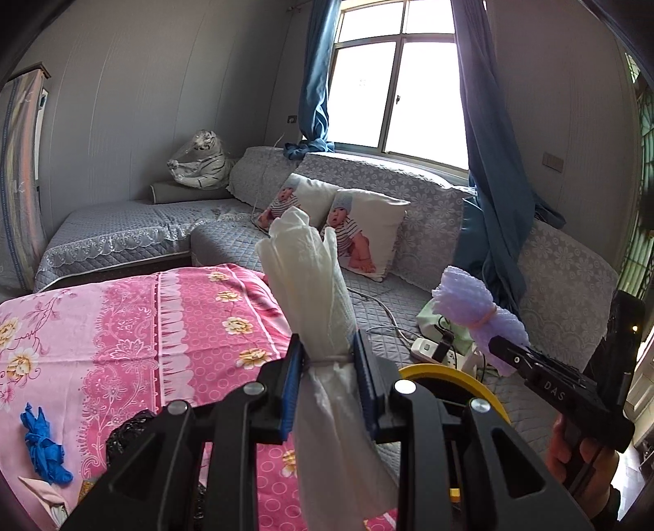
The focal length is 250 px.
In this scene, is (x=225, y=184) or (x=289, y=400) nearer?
(x=289, y=400)

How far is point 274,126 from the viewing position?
2229 millimetres

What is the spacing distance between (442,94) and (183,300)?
1.85 metres

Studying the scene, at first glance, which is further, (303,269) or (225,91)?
(225,91)

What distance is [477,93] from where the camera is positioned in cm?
78.6

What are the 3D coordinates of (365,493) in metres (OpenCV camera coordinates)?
(0.013, 0.077, 0.058)

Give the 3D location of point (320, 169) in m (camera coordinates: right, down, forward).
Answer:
(-0.042, -0.596, 1.492)

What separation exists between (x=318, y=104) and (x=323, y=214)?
3.347ft

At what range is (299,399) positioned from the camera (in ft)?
0.31

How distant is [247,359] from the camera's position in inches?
13.05

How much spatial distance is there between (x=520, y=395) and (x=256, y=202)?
1876 mm

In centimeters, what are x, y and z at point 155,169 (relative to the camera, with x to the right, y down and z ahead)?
(-147.7, -85.5, 170.3)

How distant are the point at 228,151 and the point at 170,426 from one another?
2428 millimetres

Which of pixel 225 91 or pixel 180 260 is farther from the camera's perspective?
pixel 225 91

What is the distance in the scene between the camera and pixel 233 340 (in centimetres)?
36.3

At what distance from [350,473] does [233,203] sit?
2.04 metres

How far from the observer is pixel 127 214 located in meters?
1.27

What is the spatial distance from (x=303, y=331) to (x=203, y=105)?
247.8cm

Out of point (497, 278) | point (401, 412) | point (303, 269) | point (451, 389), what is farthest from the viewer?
point (497, 278)

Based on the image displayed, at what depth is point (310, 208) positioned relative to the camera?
1279 mm

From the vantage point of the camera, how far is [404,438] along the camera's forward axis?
0.06m

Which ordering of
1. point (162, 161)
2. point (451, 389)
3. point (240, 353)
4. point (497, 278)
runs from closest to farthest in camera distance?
1. point (240, 353)
2. point (451, 389)
3. point (497, 278)
4. point (162, 161)

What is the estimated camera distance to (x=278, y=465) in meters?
0.20
